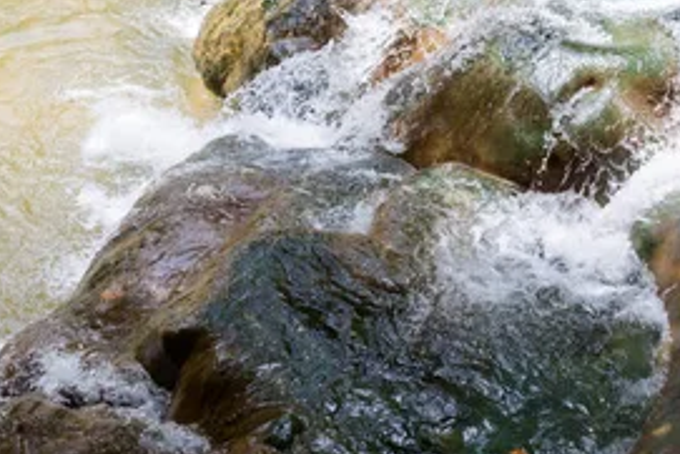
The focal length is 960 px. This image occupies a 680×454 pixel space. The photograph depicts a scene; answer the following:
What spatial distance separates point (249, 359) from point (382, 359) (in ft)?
2.22

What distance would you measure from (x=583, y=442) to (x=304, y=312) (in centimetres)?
157

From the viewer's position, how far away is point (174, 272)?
6.26 meters

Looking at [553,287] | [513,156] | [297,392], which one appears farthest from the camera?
[513,156]

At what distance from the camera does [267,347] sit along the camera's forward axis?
4.95m

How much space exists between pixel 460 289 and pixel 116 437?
2.07 meters

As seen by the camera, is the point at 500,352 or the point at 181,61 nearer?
the point at 500,352

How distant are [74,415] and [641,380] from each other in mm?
2844

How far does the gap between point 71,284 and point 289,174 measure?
1912 mm

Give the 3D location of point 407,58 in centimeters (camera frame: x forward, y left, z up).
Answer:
(838, -60, 148)

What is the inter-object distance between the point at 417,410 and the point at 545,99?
2.88 meters

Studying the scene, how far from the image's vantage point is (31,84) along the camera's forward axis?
1014cm

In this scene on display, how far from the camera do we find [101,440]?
4599mm

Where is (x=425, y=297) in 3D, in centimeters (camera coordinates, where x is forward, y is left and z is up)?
(541, -48, -39)

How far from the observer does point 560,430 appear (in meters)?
4.65

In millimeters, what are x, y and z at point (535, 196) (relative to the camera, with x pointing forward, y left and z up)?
(6410, -1317, 203)

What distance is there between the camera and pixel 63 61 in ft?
34.6

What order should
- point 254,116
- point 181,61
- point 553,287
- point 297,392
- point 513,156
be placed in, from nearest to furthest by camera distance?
1. point 297,392
2. point 553,287
3. point 513,156
4. point 254,116
5. point 181,61

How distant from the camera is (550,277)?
568cm

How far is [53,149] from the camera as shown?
915cm

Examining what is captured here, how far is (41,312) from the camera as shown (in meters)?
7.26
